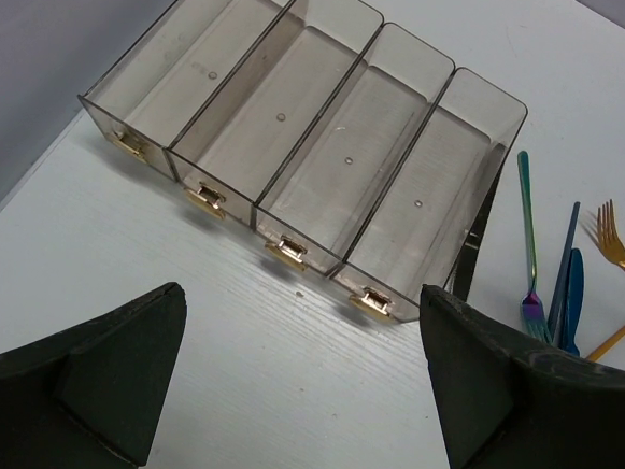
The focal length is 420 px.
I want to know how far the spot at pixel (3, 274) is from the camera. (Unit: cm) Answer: 34.1 cm
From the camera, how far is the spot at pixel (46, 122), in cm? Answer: 37.7 cm
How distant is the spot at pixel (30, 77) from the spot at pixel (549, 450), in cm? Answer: 42.2 cm
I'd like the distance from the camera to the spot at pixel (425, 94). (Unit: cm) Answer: 44.6 cm
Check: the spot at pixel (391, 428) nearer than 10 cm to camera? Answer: no
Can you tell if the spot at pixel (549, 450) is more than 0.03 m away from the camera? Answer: yes
